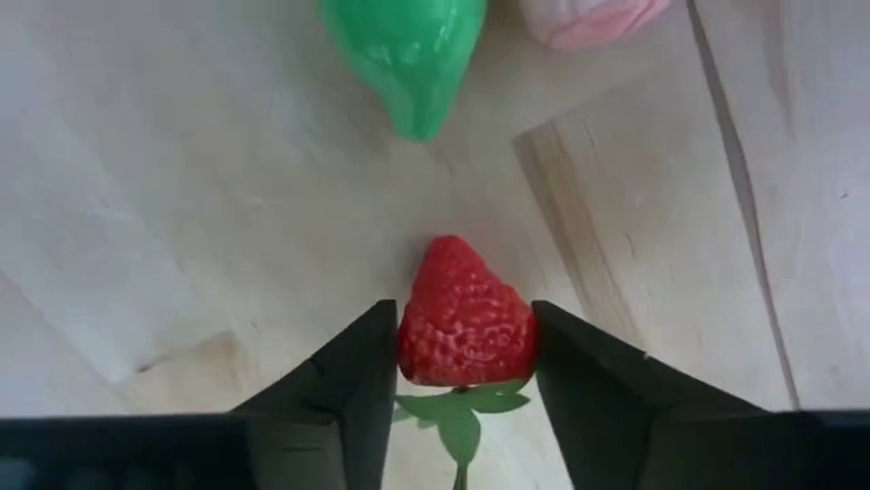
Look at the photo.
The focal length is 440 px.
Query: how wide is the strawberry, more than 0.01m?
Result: Yes
